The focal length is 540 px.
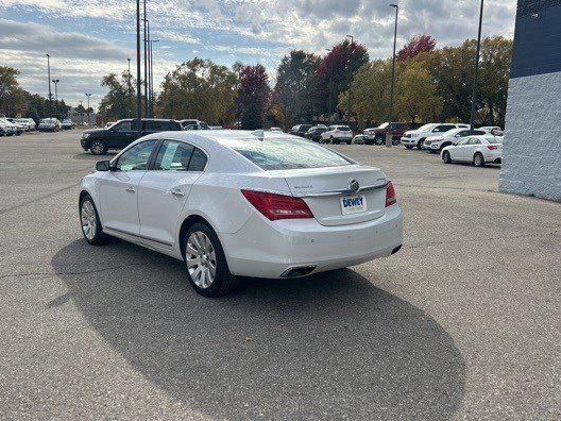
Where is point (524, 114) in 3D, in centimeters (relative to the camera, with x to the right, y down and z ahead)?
(612, -242, 1374)

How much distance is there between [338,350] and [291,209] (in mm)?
1187

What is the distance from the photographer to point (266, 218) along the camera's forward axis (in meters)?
4.40

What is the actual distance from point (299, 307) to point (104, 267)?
2.45 m

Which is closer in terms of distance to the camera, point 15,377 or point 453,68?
point 15,377

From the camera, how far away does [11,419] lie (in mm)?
2918

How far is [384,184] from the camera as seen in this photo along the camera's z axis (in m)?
5.14

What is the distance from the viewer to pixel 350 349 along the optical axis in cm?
394

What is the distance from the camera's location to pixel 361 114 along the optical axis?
197ft

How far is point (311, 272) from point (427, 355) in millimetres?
1141

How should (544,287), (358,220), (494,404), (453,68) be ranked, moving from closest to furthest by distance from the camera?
(494,404)
(358,220)
(544,287)
(453,68)

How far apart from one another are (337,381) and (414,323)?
1.27 m

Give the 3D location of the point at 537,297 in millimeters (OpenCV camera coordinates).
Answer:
(2482, 838, 5296)

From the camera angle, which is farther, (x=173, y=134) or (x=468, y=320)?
(x=173, y=134)

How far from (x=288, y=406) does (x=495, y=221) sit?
729cm

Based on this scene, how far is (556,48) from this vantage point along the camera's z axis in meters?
12.8

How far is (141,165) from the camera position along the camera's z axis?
6.06 m

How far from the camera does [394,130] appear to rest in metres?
46.0

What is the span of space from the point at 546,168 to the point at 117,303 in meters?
11.6

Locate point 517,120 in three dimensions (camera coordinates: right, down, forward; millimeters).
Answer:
(6060, -2294, 13967)

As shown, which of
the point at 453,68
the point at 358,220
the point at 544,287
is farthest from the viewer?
the point at 453,68

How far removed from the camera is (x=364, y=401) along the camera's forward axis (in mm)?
3216

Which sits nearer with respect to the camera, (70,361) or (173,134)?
(70,361)
